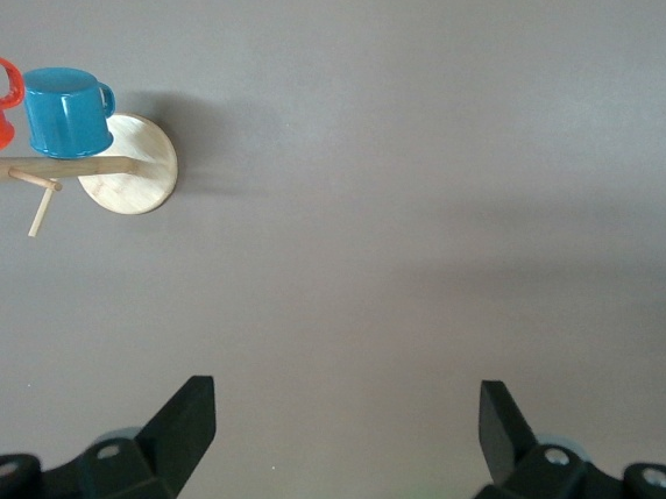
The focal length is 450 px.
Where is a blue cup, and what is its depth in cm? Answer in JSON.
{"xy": [68, 105], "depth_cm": 42.8}
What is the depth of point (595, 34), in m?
0.562
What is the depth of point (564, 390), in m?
0.652
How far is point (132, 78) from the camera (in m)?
0.573
